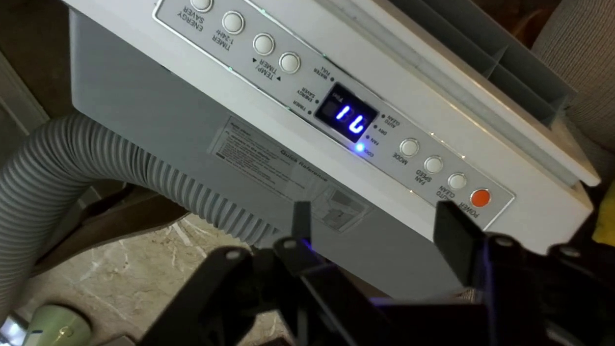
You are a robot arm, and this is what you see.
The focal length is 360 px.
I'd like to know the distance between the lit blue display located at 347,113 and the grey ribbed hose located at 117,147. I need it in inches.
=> About 17.4in.
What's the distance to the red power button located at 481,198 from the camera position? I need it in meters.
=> About 0.300m from the camera.
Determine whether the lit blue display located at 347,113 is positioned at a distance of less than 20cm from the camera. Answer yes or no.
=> no
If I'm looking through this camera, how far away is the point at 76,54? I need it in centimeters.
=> Looks like 30.5cm.
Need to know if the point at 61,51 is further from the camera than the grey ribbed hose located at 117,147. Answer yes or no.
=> yes
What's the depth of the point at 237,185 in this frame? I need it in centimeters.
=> Approximately 36.2cm.
